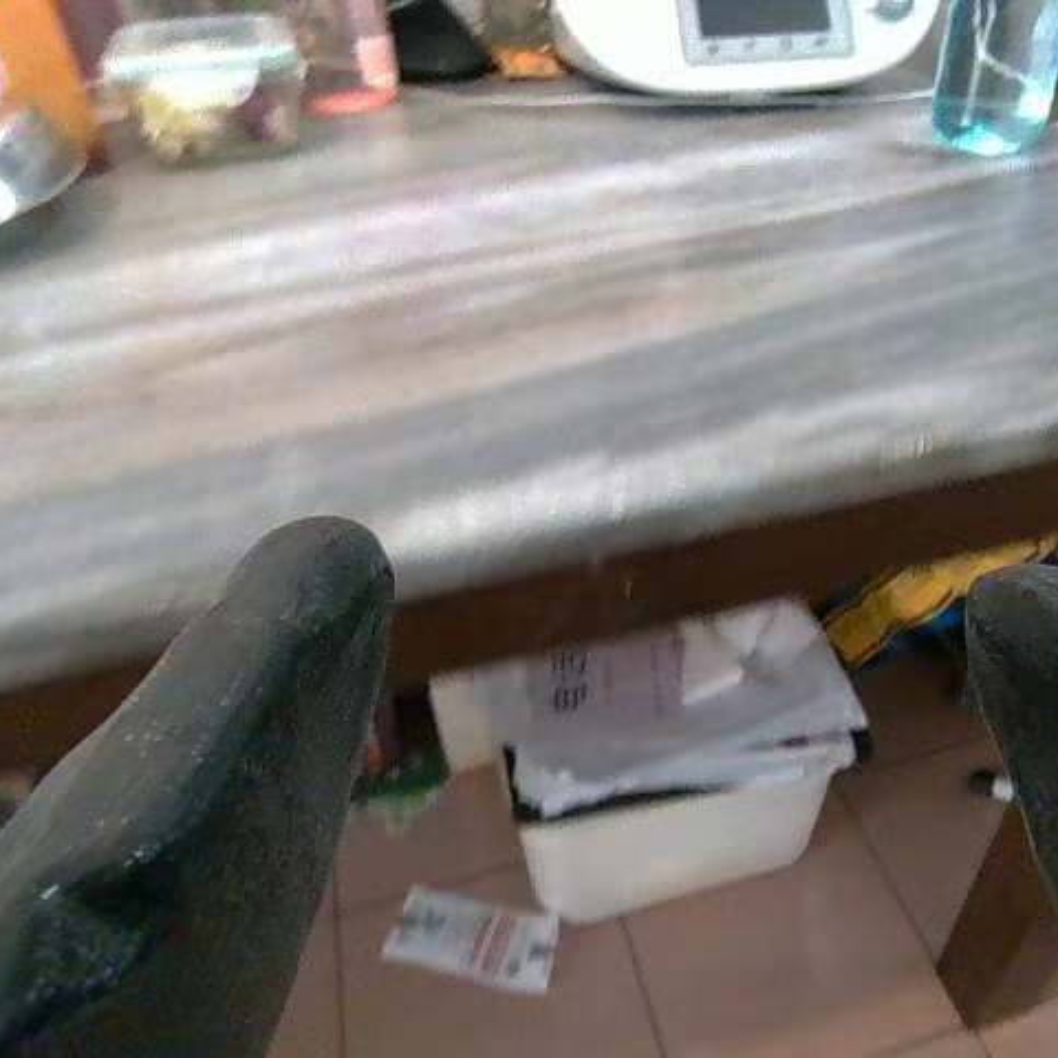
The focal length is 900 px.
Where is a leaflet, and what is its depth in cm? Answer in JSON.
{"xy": [470, 940], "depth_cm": 84.8}
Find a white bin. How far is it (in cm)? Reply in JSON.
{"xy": [673, 772], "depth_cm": 73.2}
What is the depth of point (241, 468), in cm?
24.8
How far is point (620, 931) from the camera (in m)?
0.858
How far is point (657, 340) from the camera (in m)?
0.307
